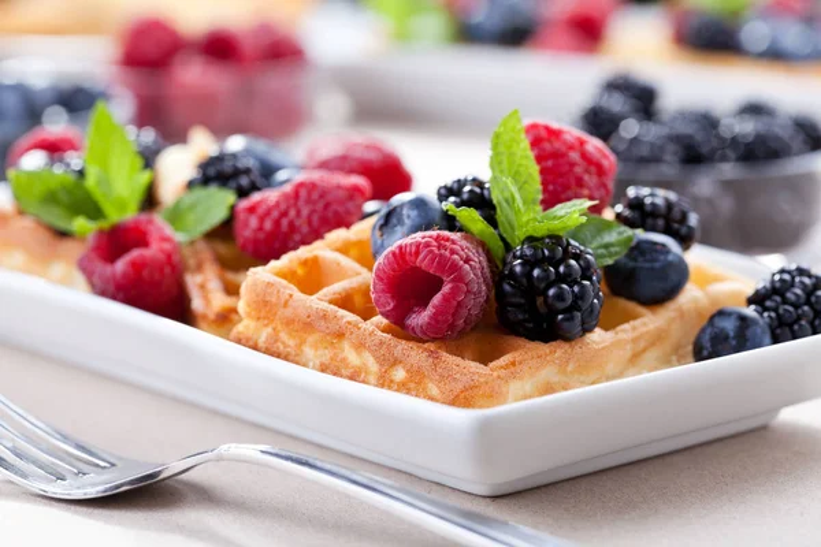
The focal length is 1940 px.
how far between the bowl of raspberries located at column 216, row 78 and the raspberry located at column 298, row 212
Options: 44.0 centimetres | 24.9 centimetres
24.9 centimetres
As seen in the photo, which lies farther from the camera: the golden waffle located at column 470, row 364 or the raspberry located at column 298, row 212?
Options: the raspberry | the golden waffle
the raspberry
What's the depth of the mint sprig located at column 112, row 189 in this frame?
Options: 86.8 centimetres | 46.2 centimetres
46.2 centimetres
